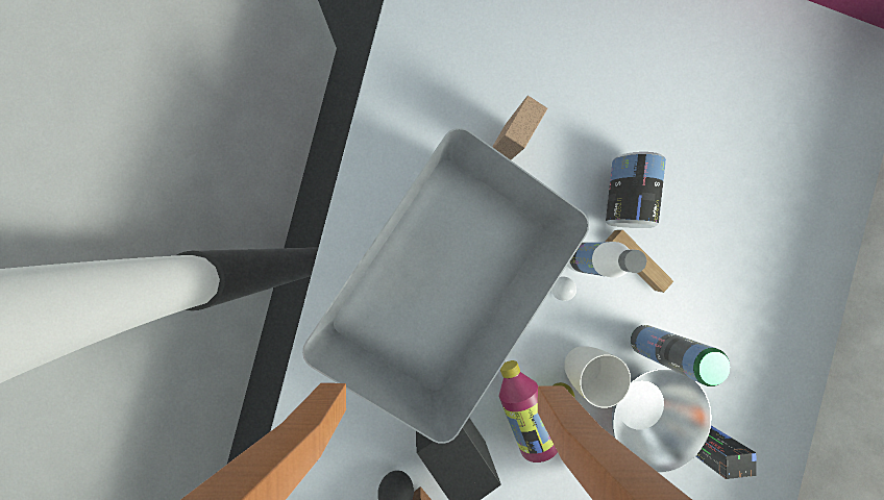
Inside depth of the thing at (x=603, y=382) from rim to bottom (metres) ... 0.06
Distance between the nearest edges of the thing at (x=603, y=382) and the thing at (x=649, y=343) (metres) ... 0.05
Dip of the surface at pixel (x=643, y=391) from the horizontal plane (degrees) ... 0
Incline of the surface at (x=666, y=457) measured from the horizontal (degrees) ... 56
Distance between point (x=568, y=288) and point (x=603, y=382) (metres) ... 0.18
